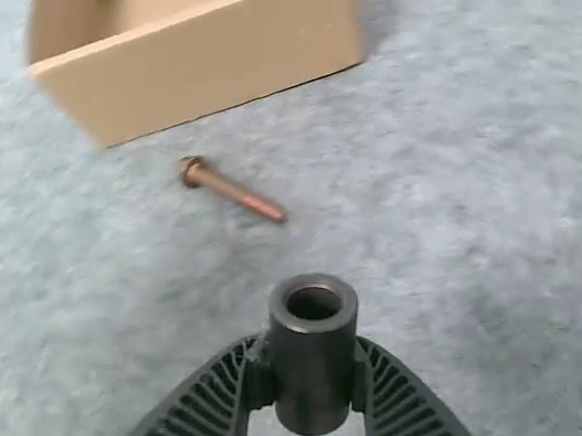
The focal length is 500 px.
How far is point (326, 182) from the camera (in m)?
0.285
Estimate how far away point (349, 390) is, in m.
0.117
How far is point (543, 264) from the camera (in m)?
0.238
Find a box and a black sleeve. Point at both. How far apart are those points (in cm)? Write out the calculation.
Box: pixel (200, 66), depth ~ 29.5 cm
Black sleeve: pixel (311, 348), depth ~ 9.9 cm
Difference across the image ~ 15.4 cm
Depth difference = 29.5 - 9.9 = 19.6 cm
Distance = sqrt(difference across the image**2 + depth difference**2) = sqrt(15.4**2 + 19.6**2) = 24.9 cm
